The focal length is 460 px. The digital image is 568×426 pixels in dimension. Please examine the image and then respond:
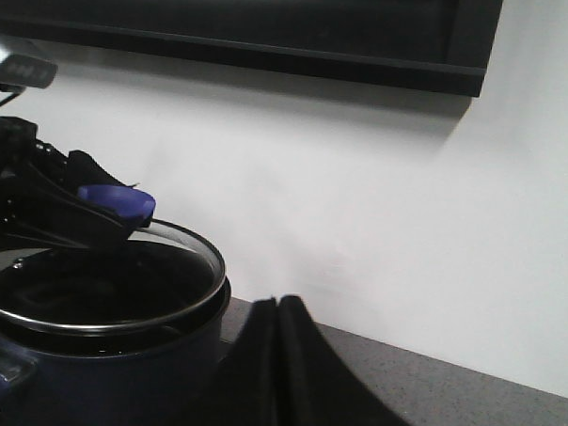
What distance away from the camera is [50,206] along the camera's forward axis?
0.301 meters

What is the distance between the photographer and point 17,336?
0.277 meters

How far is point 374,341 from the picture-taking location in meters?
0.577

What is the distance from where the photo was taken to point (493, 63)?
0.459 m

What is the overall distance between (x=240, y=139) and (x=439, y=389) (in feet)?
1.181

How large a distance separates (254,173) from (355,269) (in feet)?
0.556

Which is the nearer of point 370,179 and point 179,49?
point 179,49

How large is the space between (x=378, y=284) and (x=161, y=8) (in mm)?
393

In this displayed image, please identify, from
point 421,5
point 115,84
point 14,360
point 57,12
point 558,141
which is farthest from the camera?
point 115,84

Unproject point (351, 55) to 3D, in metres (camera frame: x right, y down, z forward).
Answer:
(0.062, -0.146, 0.430)

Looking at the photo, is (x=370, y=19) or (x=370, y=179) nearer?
(x=370, y=19)

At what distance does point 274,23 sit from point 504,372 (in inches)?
18.23

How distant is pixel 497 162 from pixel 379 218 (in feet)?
0.443

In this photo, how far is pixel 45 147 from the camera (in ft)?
1.113

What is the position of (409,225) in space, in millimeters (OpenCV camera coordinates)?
(141, 14, 526)

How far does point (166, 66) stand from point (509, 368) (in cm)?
53.5

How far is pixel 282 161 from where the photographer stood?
21.67 inches

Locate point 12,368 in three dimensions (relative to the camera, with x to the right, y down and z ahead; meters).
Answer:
(-0.155, 0.089, 0.266)

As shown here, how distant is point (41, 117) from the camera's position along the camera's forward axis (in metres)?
0.645

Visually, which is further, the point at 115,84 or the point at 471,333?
the point at 115,84

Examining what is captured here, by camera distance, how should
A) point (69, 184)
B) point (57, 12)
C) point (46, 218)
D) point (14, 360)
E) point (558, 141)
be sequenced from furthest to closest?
1. point (57, 12)
2. point (558, 141)
3. point (69, 184)
4. point (46, 218)
5. point (14, 360)

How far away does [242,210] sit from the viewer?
58.7 cm

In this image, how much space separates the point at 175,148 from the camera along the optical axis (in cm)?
59.1
